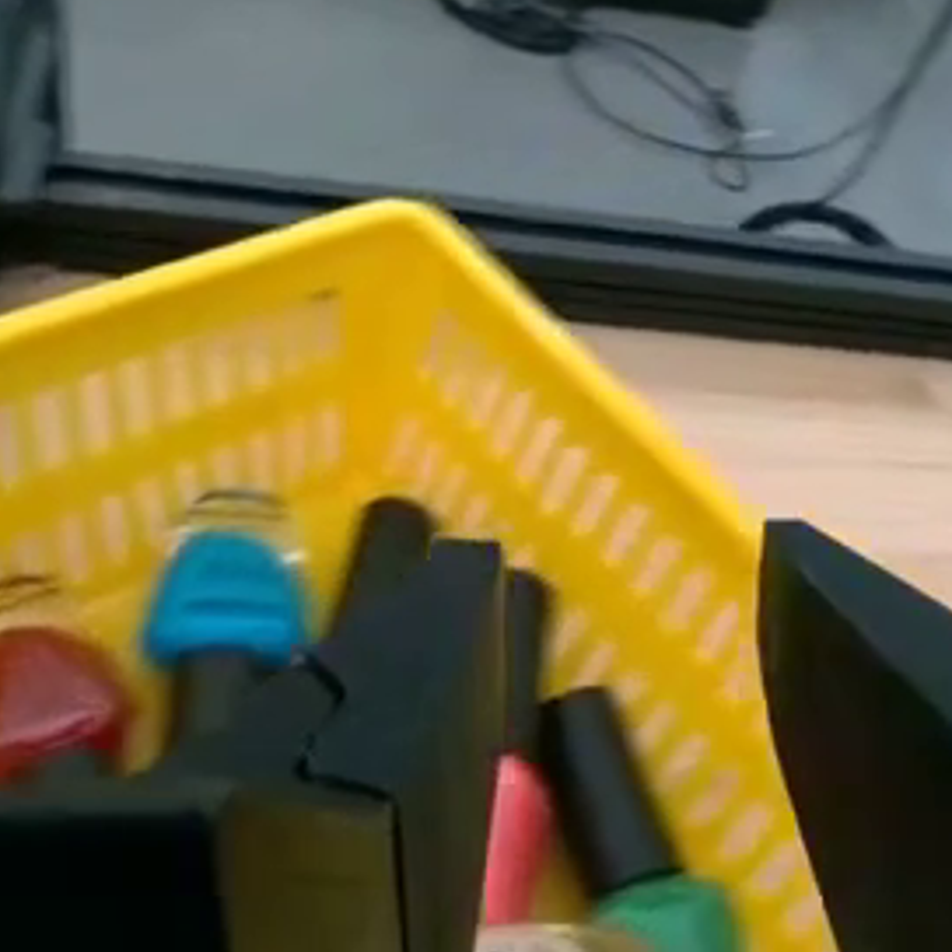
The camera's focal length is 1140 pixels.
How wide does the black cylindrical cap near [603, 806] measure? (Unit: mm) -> 14
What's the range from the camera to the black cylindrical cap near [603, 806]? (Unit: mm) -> 168
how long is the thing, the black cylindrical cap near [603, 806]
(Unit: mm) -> 29
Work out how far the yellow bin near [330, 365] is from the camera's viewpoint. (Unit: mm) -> 202
